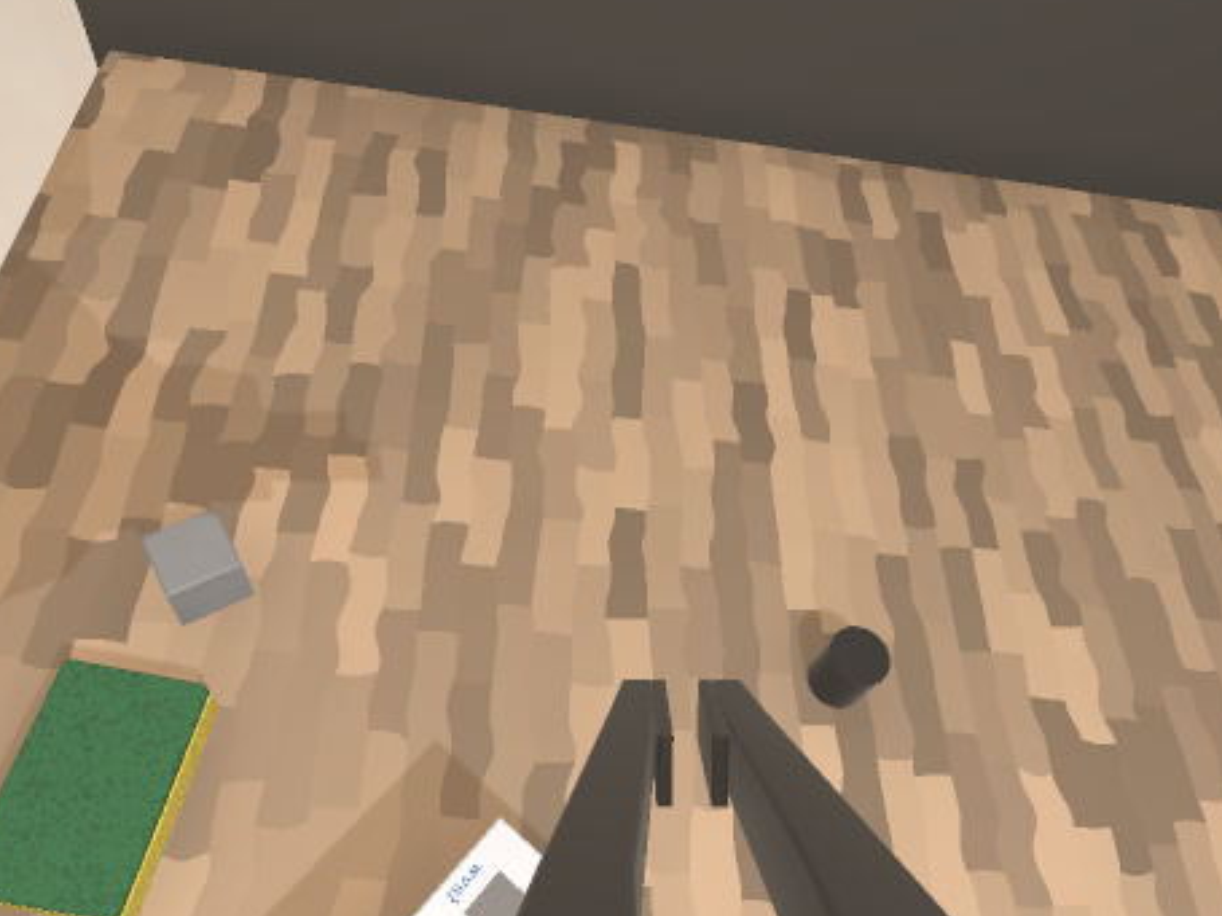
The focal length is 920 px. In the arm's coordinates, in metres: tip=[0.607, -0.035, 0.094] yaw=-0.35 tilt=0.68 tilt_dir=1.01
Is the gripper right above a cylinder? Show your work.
Cylinder: pixel (847, 667)
Where the gripper would land, going straight down: (562, 885)
Offset right in the picture ≈ 0.139 m
Offset up in the picture ≈ 0.110 m
Picture right, in the arm's axes = (cos(yaw), sin(yaw)) = (cos(-0.35), sin(-0.35)) = (0.939, -0.343)
Picture up, in the arm's axes = (-sin(yaw), cos(yaw)) = (0.343, 0.939)
Move = offset right × picture right + offset up × picture up = 0.139 × (0.939, -0.343) + 0.110 × (0.343, 0.939) = (0.168, 0.056) m
Target = tip + move = (0.607, -0.035) + (0.168, 0.056) = (0.775, 0.021) m
Distance to move = √(0.168² + 0.056²) = 0.177 m
Lined up (within 0.02 m)? 0.177 ≥ 0.02, so no
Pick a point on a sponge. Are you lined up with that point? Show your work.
Sponge: pixel (89, 796)
Where the gripper would land, going straight down: (562, 885)
Offset right in the picture ≈ -0.183 m
Offset up in the picture ≈ 0.037 m
Picture right, in the arm's axes = (cos(yaw), sin(yaw)) = (cos(-0.35), sin(-0.35)) = (0.939, -0.343)
Picture up, in the arm's axes = (-sin(yaw), cos(yaw)) = (0.343, 0.939)
Move = offset right × picture right + offset up × picture up = -0.183 × (0.939, -0.343) + 0.037 × (0.343, 0.939) = (-0.159, 0.098) m
Target = tip + move = (0.607, -0.035) + (-0.159, 0.098) = (0.448, 0.063) m
Distance to move = √((-0.159)² + 0.098²) = 0.187 m
Lined up (within 0.02 m)? 0.187 ≥ 0.02, so no
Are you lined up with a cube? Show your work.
Cube: pixel (197, 565)
Where the gripper would land, going straight down: (562, 885)
Offset right in the picture ≈ -0.165 m
Offset up in the picture ≈ 0.137 m
Picture right, in the arm's axes = (cos(yaw), sin(yaw)) = (cos(-0.35), sin(-0.35)) = (0.939, -0.343)
Picture up, in the arm's axes = (-sin(yaw), cos(yaw)) = (0.343, 0.939)
Move = offset right × picture right + offset up × picture up = -0.165 × (0.939, -0.343) + 0.137 × (0.343, 0.939) = (-0.108, 0.185) m
Target = tip + move = (0.607, -0.035) + (-0.108, 0.185) = (0.499, 0.150) m
Distance to move = √((-0.108)² + 0.185²) = 0.214 m
Lined up (within 0.02 m)? 0.214 ≥ 0.02, so no
